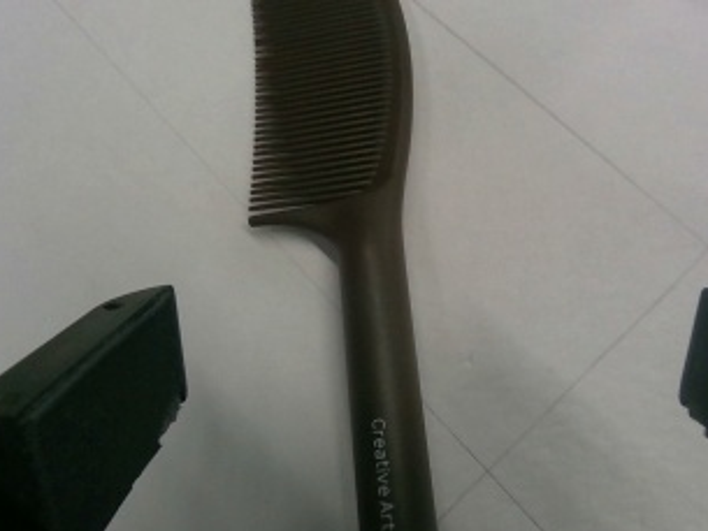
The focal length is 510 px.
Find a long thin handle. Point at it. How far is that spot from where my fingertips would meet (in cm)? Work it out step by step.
Where the fingertips would meet: pixel (424, 307), depth ≈ 11.2 cm
Long thin handle: pixel (398, 515), depth ≈ 11.9 cm
Ahead = object depth - fingertip depth = 11.9 - 11.2 = 0.7 cm
Right of the fingertips ≈ -0.6 cm
Down from the fingertips ≈ 5.0 cm
Straight-line distance = √(ahead² + right² + down²) = √(0.7² + (-0.6)² + 5.0²) = 5.1 cm
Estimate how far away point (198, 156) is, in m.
0.164
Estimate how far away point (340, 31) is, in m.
0.169
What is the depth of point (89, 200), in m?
0.162
